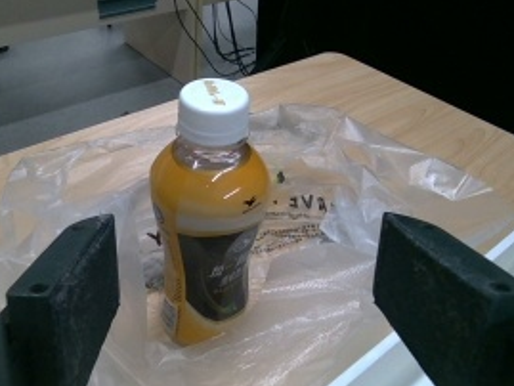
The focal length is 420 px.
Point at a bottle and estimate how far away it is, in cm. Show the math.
Position in the image: (211, 218)
Opposite edges: (156, 215), (266, 205)
Span in the image = √((266 − 156)² + (215 − 205)²) = 110 px
Real span ≈ 5.1 cm
Distance = focal length × real span ÷ span in the image = 420 × 5.1 ÷ 110 = 19.5 cm
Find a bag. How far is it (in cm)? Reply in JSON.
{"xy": [373, 180], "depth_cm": 31.6}
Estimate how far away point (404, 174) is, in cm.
30.0
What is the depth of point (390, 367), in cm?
20.8
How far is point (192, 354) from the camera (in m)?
0.177
